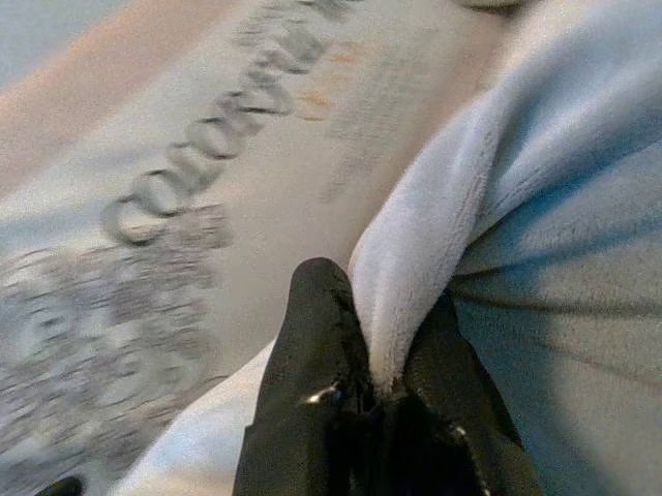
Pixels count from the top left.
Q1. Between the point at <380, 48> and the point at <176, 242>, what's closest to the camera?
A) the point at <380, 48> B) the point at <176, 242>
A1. B)

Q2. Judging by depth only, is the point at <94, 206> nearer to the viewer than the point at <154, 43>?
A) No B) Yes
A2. B)

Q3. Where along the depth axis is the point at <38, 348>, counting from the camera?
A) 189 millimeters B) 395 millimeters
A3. B)

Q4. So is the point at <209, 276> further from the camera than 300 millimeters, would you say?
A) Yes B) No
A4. A)

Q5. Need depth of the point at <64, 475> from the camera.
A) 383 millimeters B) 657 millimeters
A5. A)

